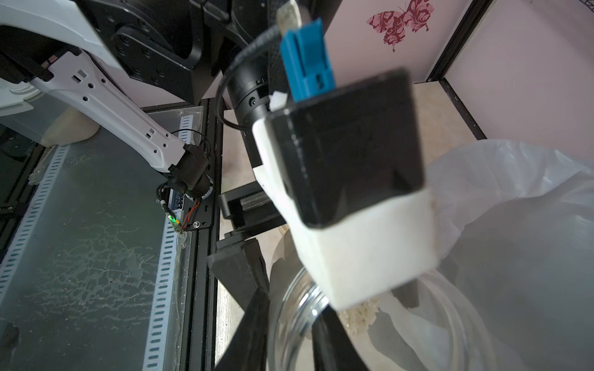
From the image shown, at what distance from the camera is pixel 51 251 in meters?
0.49

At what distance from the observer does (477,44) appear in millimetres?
560

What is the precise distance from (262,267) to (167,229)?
1.559ft

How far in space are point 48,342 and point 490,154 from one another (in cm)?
79.5

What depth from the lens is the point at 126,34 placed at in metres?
0.13

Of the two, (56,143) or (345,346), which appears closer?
(345,346)

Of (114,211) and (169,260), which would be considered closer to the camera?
(169,260)

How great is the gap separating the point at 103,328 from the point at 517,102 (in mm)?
1016

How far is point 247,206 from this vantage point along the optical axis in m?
0.13

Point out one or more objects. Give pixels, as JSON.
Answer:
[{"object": "rice", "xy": [360, 316]}]

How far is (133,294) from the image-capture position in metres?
0.44

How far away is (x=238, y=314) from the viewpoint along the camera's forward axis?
41.9cm

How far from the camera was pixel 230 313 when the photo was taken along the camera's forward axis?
1.379ft

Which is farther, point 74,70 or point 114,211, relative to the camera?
point 114,211

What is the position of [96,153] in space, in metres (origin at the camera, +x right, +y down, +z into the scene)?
(-0.571, -0.068, 0.614)

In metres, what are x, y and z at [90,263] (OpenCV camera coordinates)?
(-0.456, 0.183, 0.476)

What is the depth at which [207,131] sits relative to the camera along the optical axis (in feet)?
2.07

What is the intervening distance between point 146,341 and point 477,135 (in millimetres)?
920
